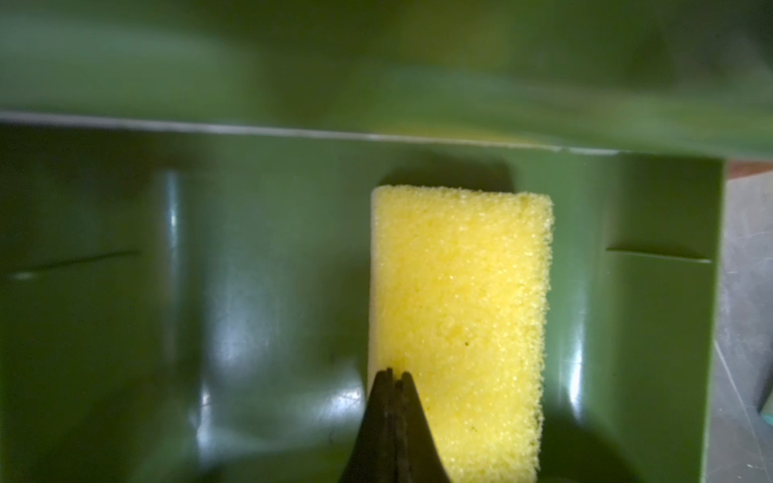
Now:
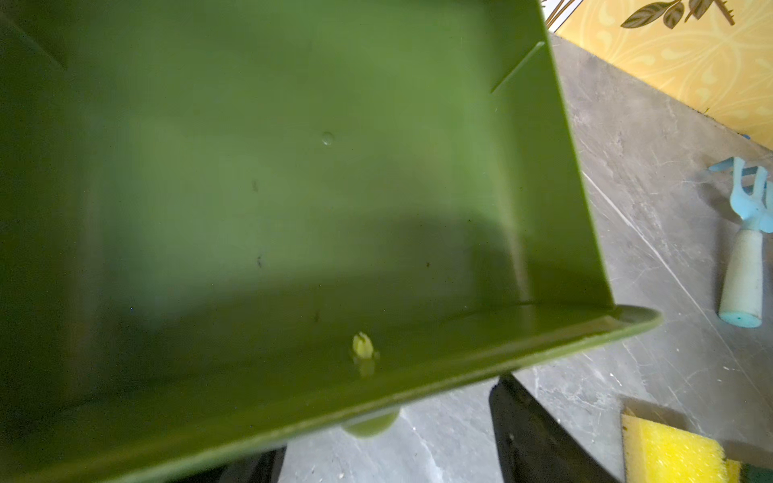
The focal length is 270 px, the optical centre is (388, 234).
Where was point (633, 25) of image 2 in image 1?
out of view
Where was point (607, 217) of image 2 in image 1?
hidden
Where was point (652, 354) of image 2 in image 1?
hidden
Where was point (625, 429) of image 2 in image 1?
out of view
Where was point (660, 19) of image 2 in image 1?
out of view
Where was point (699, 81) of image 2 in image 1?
out of view
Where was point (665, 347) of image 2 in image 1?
hidden
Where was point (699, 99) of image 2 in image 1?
out of view
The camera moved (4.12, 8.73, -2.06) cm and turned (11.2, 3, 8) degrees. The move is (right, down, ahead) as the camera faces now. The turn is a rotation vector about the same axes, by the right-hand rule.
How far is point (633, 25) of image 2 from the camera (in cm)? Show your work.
Same point in image 1: out of view, so can't triangulate
Estimated depth ≈ 36.1 cm
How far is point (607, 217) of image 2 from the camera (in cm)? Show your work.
Same point in image 1: hidden, so can't triangulate
Estimated depth ≈ 27.7 cm
